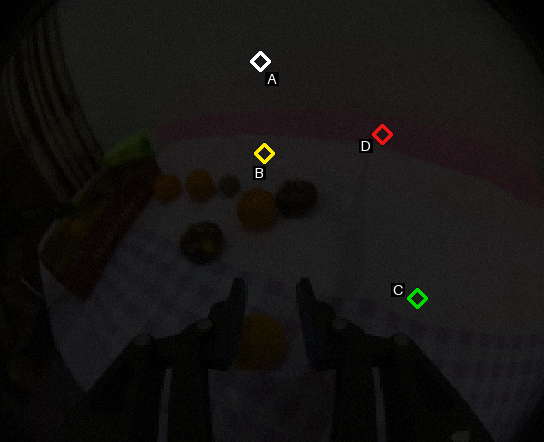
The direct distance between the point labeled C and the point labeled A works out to 50.7 centimetres.
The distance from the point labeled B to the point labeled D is 20.8 centimetres.
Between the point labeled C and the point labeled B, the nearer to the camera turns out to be the point labeled C.
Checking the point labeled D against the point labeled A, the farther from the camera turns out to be the point labeled A.
